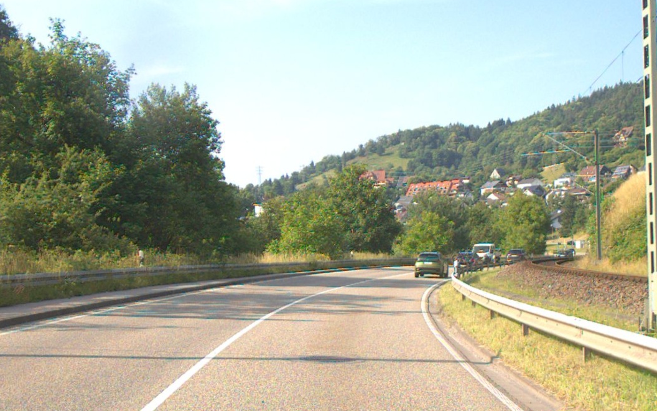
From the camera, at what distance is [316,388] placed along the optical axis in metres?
11.7

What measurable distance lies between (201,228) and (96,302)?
994 inches

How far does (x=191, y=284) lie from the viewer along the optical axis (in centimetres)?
3775

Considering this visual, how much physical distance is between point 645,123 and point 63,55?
34216 millimetres

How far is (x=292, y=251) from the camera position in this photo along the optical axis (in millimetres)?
73900

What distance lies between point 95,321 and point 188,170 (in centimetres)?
2900

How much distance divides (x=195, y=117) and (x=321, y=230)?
26321mm

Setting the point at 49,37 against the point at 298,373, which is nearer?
the point at 298,373

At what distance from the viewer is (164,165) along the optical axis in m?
43.8

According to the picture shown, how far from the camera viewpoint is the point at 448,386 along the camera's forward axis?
11.9 metres

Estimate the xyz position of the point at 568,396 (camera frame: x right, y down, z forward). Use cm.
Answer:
(257, 195, 1067)

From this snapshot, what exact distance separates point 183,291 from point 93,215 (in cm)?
962

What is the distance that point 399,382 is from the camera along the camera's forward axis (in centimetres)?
1227

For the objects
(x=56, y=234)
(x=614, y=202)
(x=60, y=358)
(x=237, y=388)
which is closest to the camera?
(x=237, y=388)

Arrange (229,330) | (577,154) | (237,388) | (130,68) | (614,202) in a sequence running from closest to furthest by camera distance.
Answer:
(237,388)
(229,330)
(130,68)
(577,154)
(614,202)

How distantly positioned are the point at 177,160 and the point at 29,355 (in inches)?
1399

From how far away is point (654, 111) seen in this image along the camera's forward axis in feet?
46.7

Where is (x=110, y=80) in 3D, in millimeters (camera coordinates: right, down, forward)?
(-10415, -5707, 48281)

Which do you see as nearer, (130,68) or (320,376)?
(320,376)

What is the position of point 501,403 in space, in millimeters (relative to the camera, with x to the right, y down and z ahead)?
(1871, 2032, 10766)

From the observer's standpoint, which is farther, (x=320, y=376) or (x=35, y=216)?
(x=35, y=216)

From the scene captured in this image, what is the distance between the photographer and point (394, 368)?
13786 millimetres

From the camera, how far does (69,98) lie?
45.3 meters
